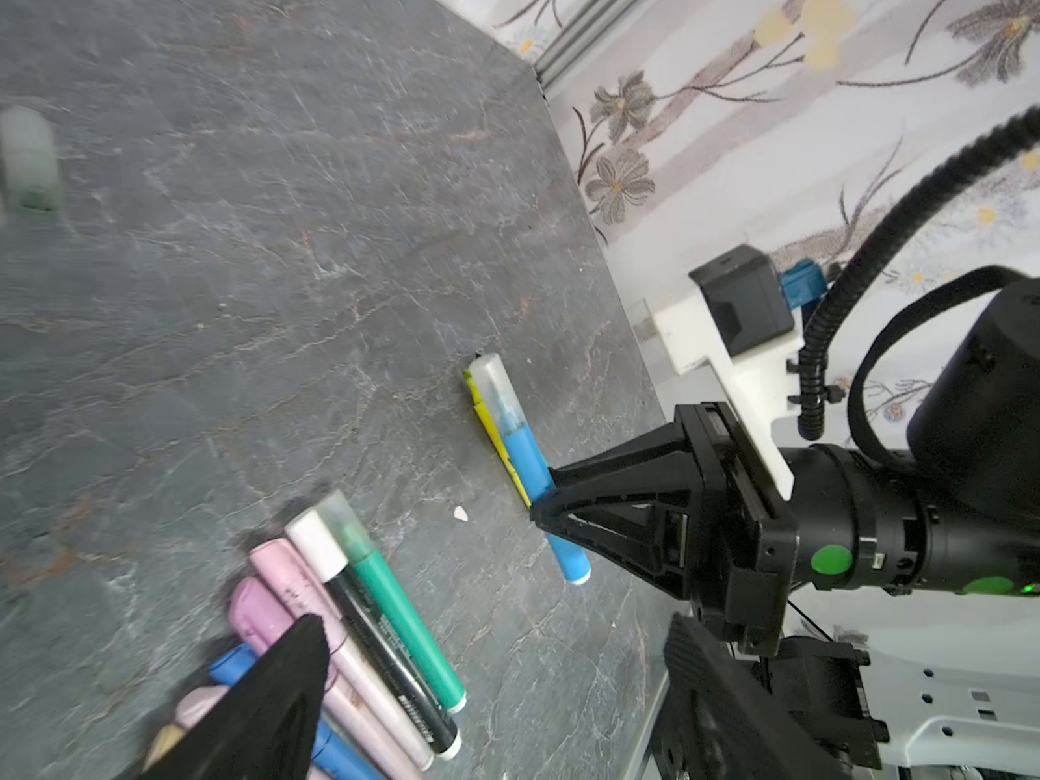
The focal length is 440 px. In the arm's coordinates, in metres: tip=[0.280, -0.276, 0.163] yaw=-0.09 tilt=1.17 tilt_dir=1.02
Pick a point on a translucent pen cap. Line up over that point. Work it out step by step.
Translucent pen cap: pixel (337, 513)
Spot straight below the gripper: (234, 644)
Offset right in the image ≈ 0.030 m
Offset up in the image ≈ 0.055 m
Image right, in the arm's axes = (cos(yaw), sin(yaw)) = (cos(-0.09), sin(-0.09)) = (0.996, -0.090)
Image up, in the arm's axes = (-sin(yaw), cos(yaw)) = (0.090, 0.996)
Move = offset right × image right + offset up × image up = 0.030 × (0.996, -0.090) + 0.055 × (0.090, 0.996) = (0.035, 0.052) m
Goal = tip + move = (0.280, -0.276) + (0.035, 0.052) = (0.315, -0.224) m
Distance to move = √(0.035² + 0.052²) = 0.063 m
Lined up before moving (within 0.02 m)? 0.063 ≥ 0.02, so no
